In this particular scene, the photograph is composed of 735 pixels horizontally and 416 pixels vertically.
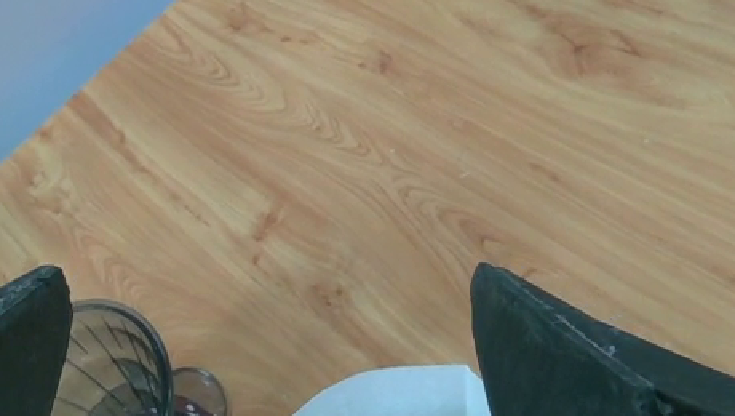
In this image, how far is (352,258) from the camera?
0.520m

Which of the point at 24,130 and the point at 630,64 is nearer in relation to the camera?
the point at 630,64

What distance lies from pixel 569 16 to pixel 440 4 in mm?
114

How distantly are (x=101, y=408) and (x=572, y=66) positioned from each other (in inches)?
16.81

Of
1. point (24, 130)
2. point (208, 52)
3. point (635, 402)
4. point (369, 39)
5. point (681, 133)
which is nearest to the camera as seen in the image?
point (635, 402)

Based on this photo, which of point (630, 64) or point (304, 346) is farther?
point (630, 64)

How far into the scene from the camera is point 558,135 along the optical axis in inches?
20.85

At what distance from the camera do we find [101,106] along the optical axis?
69.7 cm

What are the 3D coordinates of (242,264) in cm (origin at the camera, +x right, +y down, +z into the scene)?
(-10.2, 4.5, 54.4)

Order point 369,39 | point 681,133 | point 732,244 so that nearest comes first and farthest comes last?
1. point 732,244
2. point 681,133
3. point 369,39

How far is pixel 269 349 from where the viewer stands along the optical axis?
1.633 ft

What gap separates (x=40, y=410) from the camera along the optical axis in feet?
0.409

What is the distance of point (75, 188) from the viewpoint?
64.4 cm

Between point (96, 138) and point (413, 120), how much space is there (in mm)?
329

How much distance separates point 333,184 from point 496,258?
5.74 inches

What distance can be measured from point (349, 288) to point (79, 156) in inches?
13.39

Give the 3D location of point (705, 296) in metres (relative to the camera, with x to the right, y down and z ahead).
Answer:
(0.200, 0.053, 0.443)

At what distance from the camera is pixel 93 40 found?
29.72 inches

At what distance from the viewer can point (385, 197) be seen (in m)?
0.541

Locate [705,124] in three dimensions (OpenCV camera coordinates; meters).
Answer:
(0.228, -0.058, 0.503)

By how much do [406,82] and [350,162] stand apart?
8.9 cm

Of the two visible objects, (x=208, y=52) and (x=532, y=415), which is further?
(x=208, y=52)

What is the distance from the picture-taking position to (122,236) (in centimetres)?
59.4
